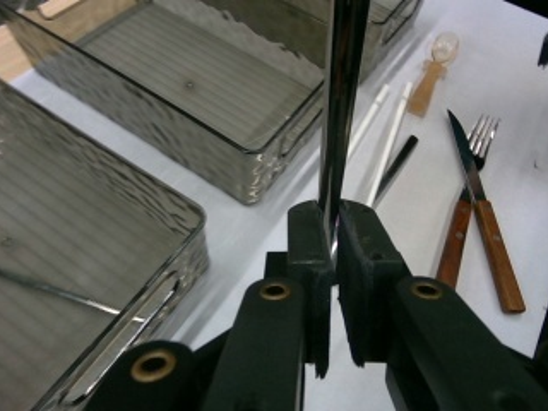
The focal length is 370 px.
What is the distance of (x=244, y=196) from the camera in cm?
29.9

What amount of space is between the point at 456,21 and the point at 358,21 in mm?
489

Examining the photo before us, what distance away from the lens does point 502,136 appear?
371 mm

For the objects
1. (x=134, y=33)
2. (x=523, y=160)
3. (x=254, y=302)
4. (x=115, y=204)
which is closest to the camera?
(x=254, y=302)

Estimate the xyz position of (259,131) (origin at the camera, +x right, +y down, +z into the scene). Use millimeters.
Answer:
(-13, -69, 348)

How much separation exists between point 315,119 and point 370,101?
0.093m

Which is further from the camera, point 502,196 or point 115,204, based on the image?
point 502,196

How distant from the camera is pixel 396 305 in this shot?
68 millimetres

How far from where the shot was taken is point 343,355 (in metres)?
0.261

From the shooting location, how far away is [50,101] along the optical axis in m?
0.349

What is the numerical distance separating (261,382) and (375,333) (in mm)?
35

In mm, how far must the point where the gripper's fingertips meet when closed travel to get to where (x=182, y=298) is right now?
187

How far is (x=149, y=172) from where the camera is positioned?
1.054 ft

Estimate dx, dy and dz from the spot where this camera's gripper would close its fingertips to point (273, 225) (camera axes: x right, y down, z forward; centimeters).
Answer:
(-1.7, 0.9, 19.3)

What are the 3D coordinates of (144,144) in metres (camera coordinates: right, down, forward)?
(-0.113, -0.053, 0.334)

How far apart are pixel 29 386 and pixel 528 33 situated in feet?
2.048

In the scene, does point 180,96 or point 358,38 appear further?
point 180,96

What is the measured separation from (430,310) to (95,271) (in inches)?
10.44

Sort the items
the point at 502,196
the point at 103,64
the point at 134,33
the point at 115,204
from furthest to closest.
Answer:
the point at 134,33 > the point at 502,196 > the point at 115,204 > the point at 103,64

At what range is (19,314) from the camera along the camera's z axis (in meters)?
0.258

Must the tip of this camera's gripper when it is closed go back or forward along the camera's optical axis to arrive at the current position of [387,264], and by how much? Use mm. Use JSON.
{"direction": "back", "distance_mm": 40}

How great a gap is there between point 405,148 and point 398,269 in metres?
0.301

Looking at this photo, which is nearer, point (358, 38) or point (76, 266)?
point (358, 38)

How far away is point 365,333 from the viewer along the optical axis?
7.6 cm

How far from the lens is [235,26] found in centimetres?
38.1

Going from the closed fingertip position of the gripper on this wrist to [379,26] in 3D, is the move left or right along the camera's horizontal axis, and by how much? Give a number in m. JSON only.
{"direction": "right", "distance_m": 0.077}

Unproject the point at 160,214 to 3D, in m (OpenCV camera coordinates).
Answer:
(-0.082, 0.007, 0.274)
